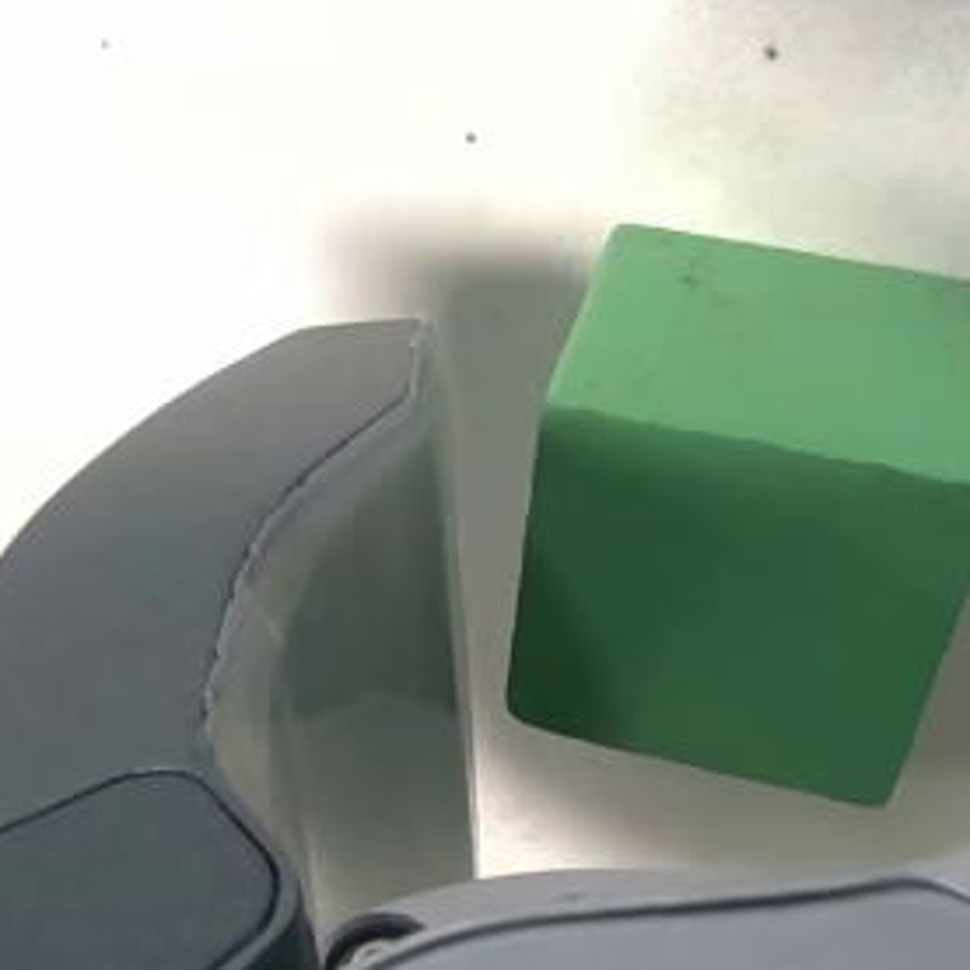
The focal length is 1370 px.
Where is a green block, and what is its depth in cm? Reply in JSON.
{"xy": [768, 439], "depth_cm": 11.7}
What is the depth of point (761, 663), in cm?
12.5
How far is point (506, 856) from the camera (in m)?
0.216
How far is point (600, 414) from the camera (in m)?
0.119
